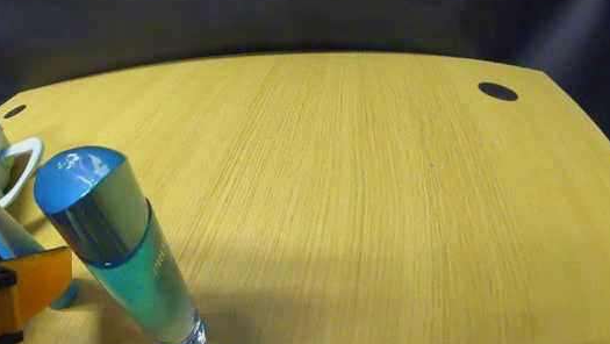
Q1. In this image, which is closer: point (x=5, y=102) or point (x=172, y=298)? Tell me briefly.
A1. point (x=172, y=298)

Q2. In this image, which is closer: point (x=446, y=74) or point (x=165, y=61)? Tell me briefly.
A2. point (x=446, y=74)

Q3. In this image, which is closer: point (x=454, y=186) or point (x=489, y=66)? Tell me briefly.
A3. point (x=454, y=186)

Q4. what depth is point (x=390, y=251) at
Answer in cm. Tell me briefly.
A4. About 25.8 cm.

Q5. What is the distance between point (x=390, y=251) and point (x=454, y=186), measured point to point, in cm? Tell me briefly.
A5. The distance is about 10.4 cm.

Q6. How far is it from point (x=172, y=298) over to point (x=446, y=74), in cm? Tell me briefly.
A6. 52.1 cm

